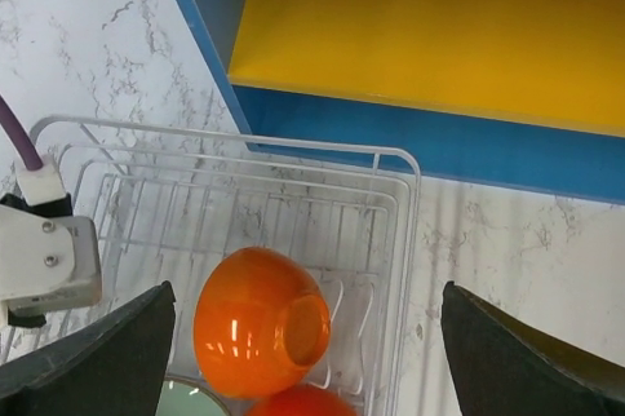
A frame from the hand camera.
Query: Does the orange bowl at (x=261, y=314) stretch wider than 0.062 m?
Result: yes
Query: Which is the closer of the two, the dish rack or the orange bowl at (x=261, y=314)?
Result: the orange bowl
